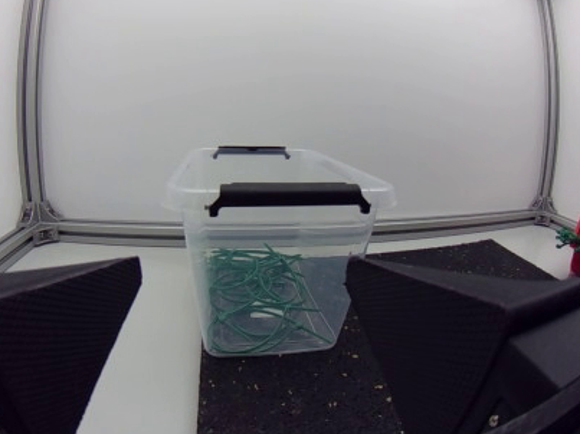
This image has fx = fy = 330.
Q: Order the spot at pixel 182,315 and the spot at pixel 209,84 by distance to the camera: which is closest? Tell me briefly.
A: The spot at pixel 182,315 is closest.
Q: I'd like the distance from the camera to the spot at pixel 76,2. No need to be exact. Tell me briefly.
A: The spot at pixel 76,2 sits about 43 cm away.
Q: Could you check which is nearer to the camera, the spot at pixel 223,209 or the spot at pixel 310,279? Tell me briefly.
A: Looks like the spot at pixel 223,209.
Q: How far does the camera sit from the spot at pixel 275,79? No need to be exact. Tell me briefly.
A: 57 cm from the camera.
